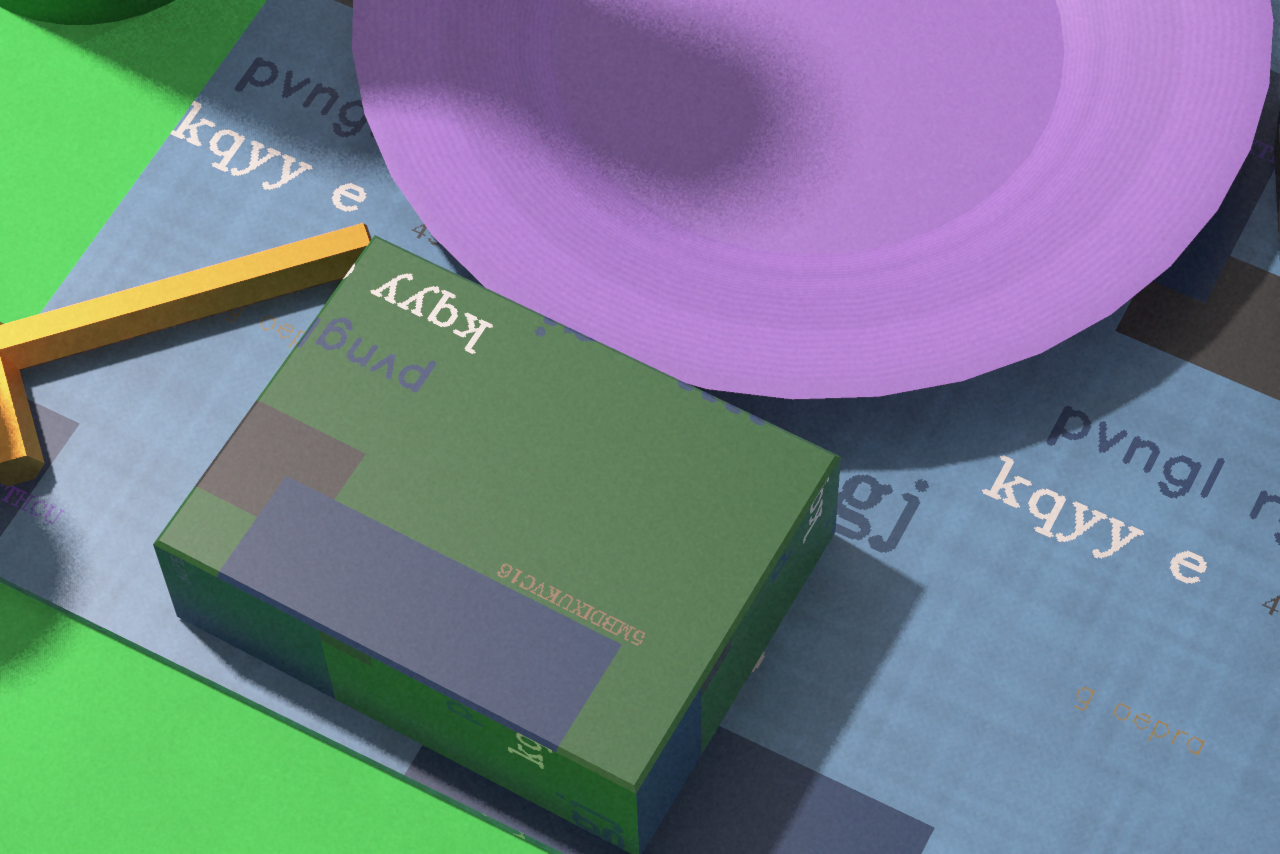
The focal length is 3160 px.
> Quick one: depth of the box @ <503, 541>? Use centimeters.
About 50.5 cm.
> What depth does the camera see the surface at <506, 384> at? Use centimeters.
About 51.9 cm.
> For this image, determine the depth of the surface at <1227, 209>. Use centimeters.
About 56.7 cm.
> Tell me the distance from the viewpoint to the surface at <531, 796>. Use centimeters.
About 51.0 cm.
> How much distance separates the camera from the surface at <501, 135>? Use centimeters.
About 56.5 cm.
